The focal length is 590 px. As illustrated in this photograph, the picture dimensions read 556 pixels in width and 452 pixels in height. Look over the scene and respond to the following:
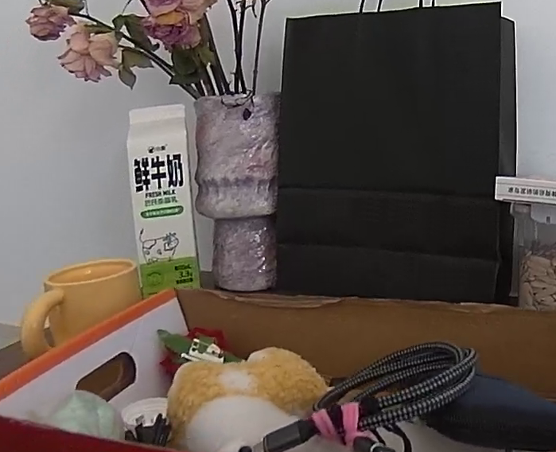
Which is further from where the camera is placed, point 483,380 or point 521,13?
point 521,13

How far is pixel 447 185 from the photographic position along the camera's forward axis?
58.0cm

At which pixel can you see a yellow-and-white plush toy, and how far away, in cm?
(241, 389), 31.7 cm

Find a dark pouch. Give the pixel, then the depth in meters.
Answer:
(503, 413), 0.241 meters

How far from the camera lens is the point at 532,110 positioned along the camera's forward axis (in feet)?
2.068

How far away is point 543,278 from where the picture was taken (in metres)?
0.534

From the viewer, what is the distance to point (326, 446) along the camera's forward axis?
10.08 inches

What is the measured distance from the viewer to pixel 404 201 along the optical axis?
0.606 meters

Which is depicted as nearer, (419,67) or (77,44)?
(419,67)

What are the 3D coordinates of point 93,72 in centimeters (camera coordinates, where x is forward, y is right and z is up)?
(66.4, -22.1, 18.8)

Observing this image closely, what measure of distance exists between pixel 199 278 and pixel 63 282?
0.258 m

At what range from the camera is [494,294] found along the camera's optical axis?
1.857ft

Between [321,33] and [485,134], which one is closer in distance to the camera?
[485,134]

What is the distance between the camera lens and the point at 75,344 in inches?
14.19

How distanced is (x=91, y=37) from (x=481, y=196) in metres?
0.474

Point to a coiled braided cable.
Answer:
(400, 385)

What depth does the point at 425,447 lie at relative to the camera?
0.838 ft

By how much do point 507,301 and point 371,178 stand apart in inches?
7.69

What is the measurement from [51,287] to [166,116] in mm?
276

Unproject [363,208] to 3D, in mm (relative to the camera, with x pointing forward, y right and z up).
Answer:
(632, 90, 20)
